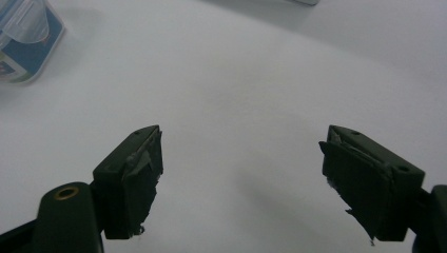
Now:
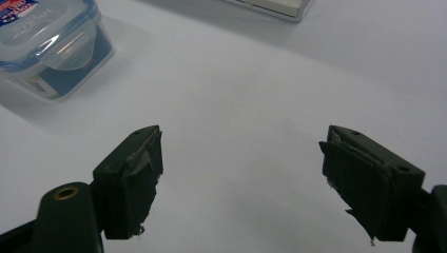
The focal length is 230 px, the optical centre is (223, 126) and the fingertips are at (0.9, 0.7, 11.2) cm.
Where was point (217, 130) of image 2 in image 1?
[218, 124]
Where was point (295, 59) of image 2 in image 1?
[308, 45]
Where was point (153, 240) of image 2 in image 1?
[152, 235]
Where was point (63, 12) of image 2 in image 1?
out of view
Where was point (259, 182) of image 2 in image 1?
[261, 180]
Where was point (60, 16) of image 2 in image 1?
out of view
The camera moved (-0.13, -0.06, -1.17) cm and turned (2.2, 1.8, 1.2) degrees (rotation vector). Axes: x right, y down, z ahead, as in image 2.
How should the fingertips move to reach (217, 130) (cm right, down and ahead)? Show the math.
In image 1: (218, 124)
Lens distortion: small
With the camera's turn undone = (218, 124) rotated by (-2.2, -1.8, -1.2) degrees = (211, 133)
Parallax in x = 211 - 217 = -6 px, too small to triangulate
Estimated depth ≈ 17.8 cm
Right of the camera = (x - centre x) · depth / focal length = (217 - 223) · 17.8 / 230 = -0.5 cm
Down from the camera = (y - centre y) · depth / focal length = (130 - 126) · 17.8 / 230 = 0.3 cm
From the fingertips = (right, down, depth) - fingertips = (-0.5, 0.3, 17.8) - (0.9, 0.7, 11.2) = (-1.4, -0.4, 6.6) cm
Between the fingers? no
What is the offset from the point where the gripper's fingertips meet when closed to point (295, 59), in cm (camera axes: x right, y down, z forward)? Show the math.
In image 1: (308, 45)
Lens distortion: small
With the camera's turn undone = (308, 45) rotated by (-2.2, -1.8, -1.2) degrees = (297, 54)
Parallax in y = 54 - 59 = -5 px, too small to triangulate
Estimated depth ≈ 21.0 cm
Right of the camera = (x - centre x) · depth / focal length = (295 - 223) · 21.0 / 230 = 6.6 cm
Down from the camera = (y - centre y) · depth / focal length = (59 - 126) · 21.0 / 230 = -6.1 cm
From the fingertips = (right, down, depth) - fingertips = (6.6, -6.1, 21.0) - (0.9, 0.7, 11.2) = (5.7, -6.8, 9.8) cm
Between the fingers? no
